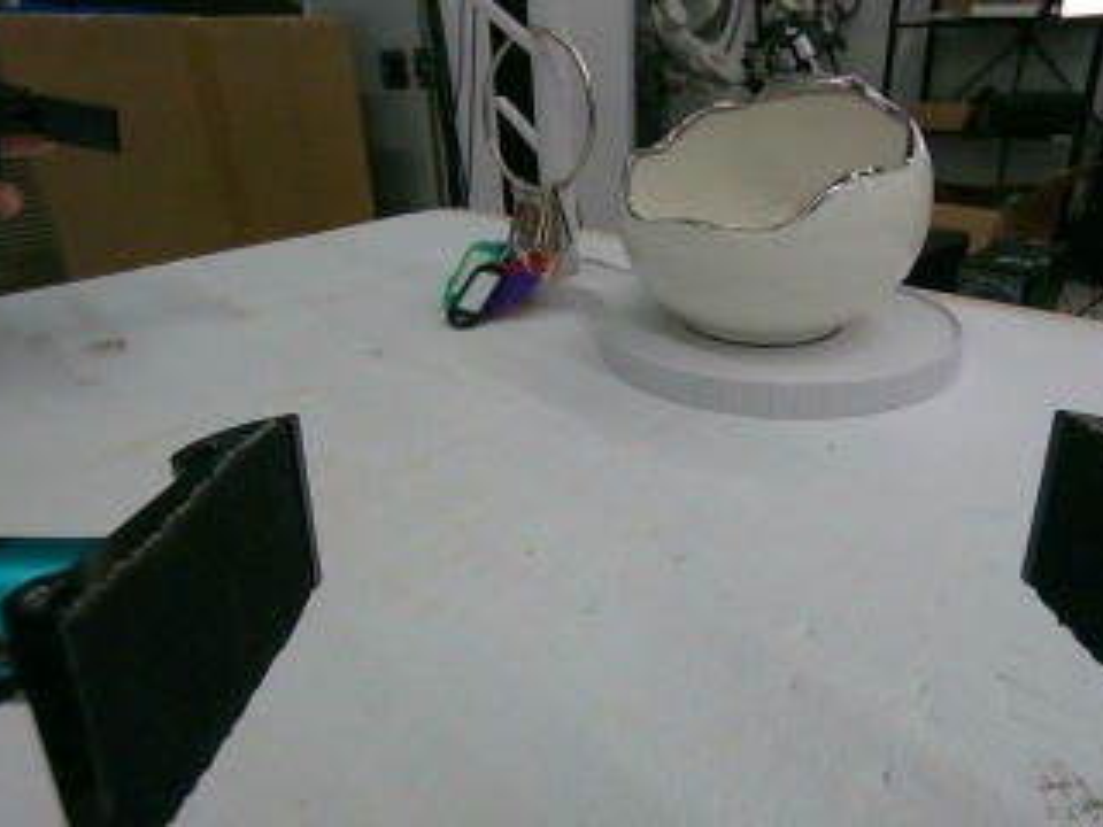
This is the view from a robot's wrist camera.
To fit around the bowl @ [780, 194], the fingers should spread 12 cm.
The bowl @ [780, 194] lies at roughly 37 cm from the camera.
